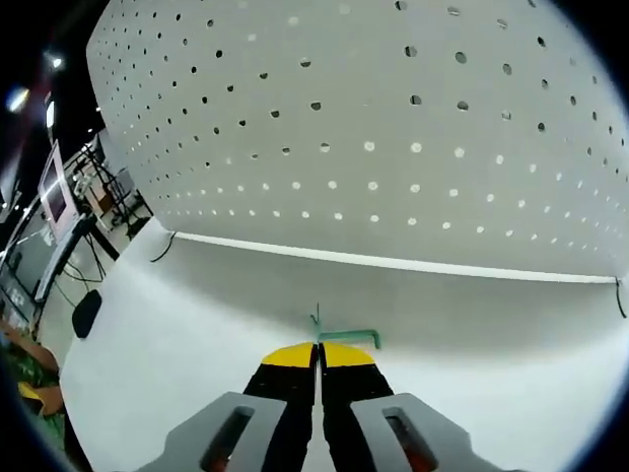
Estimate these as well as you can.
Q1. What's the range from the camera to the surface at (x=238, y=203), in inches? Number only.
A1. 7.1

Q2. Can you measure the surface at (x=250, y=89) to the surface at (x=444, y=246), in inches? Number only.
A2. 6.6

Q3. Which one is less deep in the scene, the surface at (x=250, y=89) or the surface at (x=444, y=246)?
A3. surface at (x=250, y=89)

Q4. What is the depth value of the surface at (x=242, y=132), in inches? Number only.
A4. 4.9

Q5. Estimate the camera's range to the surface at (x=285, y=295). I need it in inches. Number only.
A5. 6.7

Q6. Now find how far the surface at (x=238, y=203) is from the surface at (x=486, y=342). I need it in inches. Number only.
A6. 9.0

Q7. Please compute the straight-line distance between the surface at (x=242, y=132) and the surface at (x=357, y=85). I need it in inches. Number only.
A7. 3.1

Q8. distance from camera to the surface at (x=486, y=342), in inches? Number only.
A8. 3.9

